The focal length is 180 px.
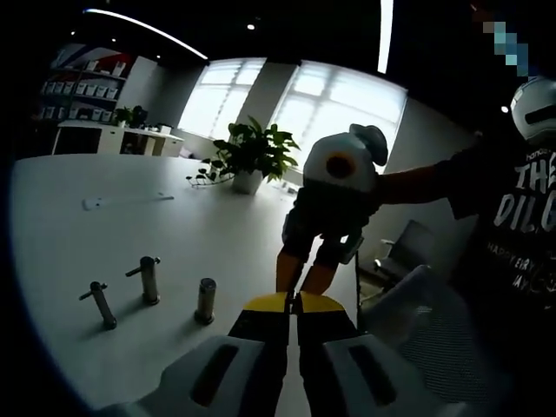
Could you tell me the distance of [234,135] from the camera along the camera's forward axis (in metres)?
0.79

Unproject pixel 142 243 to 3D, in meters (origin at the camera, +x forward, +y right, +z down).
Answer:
(0.245, -0.263, 0.059)

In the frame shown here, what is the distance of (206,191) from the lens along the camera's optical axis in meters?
0.65

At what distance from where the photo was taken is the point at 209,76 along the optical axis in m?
3.02

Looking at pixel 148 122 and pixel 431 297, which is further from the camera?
pixel 148 122

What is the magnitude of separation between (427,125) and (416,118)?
7.70 inches

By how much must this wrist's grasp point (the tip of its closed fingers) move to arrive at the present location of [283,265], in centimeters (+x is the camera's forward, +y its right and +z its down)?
(3.6, -0.9, -1.2)

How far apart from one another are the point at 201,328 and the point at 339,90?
2.91m

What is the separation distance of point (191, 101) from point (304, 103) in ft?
9.06

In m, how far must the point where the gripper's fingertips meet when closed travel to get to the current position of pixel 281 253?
0.05

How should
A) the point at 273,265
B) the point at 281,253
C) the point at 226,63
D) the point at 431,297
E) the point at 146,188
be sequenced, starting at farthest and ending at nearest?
the point at 226,63 > the point at 146,188 > the point at 273,265 > the point at 431,297 > the point at 281,253

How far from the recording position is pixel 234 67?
279.2 cm

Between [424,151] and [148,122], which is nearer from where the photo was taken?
[424,151]

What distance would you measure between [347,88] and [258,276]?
2815mm

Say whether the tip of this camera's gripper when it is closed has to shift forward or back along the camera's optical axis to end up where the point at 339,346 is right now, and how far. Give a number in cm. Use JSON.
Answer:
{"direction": "back", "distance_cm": 6.3}

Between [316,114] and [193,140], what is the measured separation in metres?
2.48

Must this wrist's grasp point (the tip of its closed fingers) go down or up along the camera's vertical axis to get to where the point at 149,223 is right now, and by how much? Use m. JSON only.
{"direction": "up", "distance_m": 0.031}

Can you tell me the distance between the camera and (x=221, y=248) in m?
0.36

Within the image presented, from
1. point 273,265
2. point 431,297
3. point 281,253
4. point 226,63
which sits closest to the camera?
point 281,253

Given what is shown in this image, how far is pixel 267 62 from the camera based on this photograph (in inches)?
96.85

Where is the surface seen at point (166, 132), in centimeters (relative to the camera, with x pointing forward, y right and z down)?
(286.9, -251.0, -159.6)

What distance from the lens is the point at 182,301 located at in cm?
19.5

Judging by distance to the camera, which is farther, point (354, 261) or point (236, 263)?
point (354, 261)

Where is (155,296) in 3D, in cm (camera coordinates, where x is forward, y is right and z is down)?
(16.6, -16.8, 10.8)

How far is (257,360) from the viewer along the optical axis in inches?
1.85

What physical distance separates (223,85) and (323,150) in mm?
3931

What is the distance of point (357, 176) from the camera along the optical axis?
16.0cm
